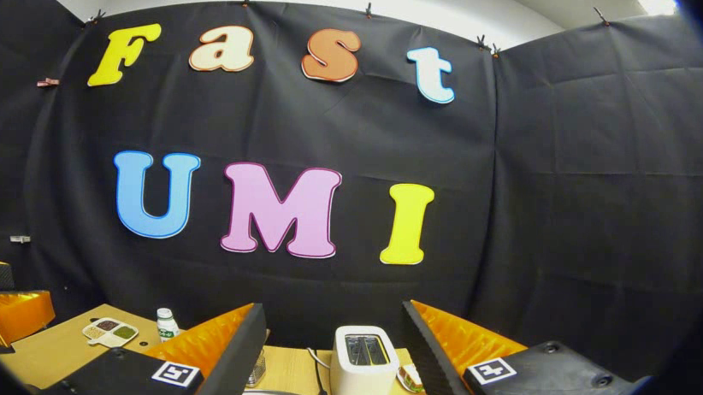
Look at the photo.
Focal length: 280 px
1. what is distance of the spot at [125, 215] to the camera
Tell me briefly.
I'd say 28.4 in.
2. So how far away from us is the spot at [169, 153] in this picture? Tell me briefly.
31.5 in from the camera.
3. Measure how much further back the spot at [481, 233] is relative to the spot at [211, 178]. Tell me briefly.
Approximately 8.5 in.
